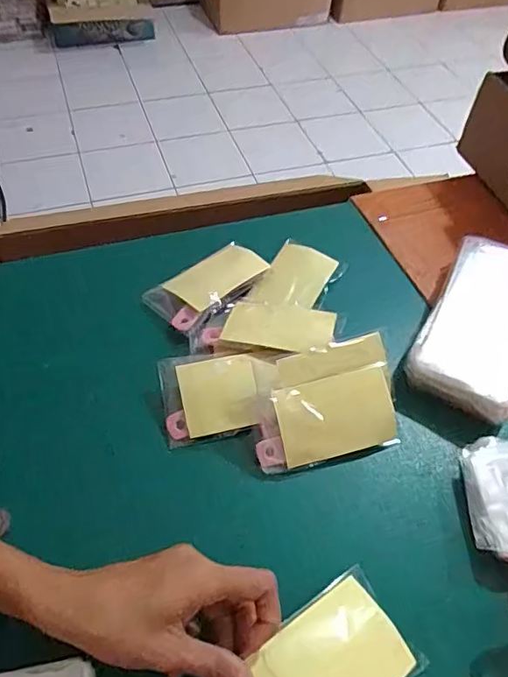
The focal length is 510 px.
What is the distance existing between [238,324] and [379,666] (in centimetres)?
26.4

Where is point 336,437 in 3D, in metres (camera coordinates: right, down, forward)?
(0.063, 0.075, 0.402)

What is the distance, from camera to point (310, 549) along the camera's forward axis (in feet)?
1.237

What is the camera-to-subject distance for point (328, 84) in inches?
94.76

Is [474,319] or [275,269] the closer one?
[474,319]

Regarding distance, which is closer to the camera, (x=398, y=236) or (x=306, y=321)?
(x=306, y=321)

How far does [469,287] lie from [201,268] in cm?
24.8

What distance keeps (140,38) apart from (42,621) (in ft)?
8.537

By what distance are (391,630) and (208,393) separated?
201 mm

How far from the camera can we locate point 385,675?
315mm

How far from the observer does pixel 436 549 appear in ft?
1.234

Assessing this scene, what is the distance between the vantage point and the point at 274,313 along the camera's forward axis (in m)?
0.472

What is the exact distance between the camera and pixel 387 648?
0.325m

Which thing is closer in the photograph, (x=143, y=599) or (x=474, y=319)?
(x=143, y=599)

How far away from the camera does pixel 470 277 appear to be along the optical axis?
0.484 metres

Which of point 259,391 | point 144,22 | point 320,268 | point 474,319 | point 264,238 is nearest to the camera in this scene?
point 259,391

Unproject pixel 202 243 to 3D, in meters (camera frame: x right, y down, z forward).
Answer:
(-0.054, -0.100, 0.530)

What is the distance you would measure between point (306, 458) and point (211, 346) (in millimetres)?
121

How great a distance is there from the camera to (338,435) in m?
0.402

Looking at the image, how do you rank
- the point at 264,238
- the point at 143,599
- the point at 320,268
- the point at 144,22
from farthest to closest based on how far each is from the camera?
the point at 144,22 → the point at 264,238 → the point at 320,268 → the point at 143,599

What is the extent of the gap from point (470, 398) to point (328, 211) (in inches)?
10.34

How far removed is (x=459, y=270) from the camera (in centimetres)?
49.8

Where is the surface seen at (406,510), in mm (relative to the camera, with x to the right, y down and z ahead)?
(113, 126, 391)
